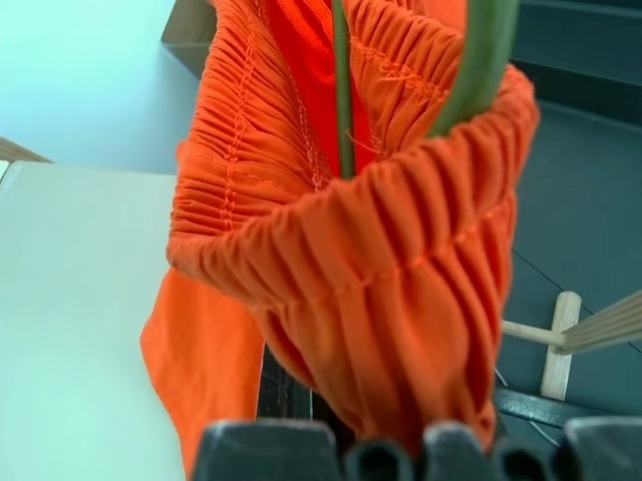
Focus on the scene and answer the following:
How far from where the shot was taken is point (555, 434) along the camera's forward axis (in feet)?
2.28

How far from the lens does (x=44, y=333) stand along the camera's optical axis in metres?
0.38

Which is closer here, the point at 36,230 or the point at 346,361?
the point at 346,361

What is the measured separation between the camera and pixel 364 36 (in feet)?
0.34

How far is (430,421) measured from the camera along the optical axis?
0.09 m

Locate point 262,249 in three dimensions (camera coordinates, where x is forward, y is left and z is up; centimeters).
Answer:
(9.3, 1.2, -0.2)

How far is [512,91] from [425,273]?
1.88 inches

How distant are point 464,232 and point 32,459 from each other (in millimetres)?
400

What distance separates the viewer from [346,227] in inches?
3.41

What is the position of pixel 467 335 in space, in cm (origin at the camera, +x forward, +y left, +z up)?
(8.8, -3.4, -2.1)

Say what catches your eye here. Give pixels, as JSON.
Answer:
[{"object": "wire hanger", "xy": [342, 90]}]

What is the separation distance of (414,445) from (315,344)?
0.099 feet

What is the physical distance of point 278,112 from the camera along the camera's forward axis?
0.14 m

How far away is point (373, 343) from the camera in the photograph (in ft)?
0.29

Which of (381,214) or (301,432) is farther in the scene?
(381,214)

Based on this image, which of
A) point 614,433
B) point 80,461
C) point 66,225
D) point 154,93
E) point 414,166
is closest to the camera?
point 614,433

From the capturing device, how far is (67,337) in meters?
0.36

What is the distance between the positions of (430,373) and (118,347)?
31.9 cm
